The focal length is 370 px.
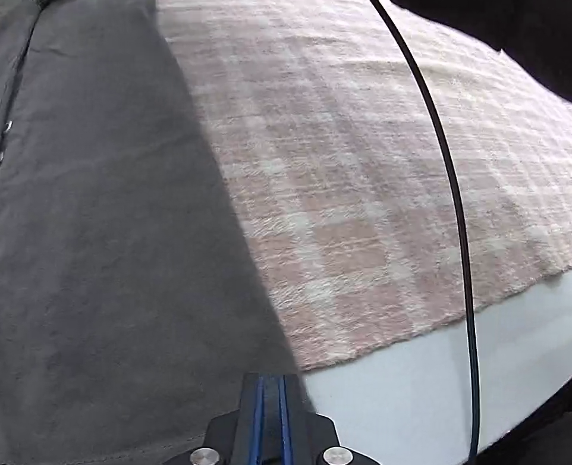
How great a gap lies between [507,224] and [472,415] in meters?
0.170

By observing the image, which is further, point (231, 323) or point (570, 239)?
point (570, 239)

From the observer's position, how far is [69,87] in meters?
0.227

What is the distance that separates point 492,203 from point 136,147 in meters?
0.282

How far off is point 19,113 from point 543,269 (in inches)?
17.37

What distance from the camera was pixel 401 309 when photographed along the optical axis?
0.210 metres

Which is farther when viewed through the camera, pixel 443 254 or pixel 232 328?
pixel 443 254

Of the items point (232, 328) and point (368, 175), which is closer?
point (232, 328)

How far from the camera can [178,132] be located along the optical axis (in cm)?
22.9

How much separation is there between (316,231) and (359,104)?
146mm

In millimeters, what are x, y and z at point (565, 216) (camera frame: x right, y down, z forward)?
(307, -31, 317)

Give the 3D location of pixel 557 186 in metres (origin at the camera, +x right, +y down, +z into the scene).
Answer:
(0.317, -0.067, 0.341)

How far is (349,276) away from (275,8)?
1.146 feet

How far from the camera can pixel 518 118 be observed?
0.393 m

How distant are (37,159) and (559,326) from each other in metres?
0.411

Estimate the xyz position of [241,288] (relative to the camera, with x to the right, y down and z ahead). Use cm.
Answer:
(-2.3, 2.8, 18.3)

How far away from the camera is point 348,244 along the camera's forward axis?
0.224 m

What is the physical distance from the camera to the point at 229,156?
0.241 metres

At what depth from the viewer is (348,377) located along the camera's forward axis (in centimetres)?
18.3

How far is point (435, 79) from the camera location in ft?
1.218

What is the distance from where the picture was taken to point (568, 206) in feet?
1.078
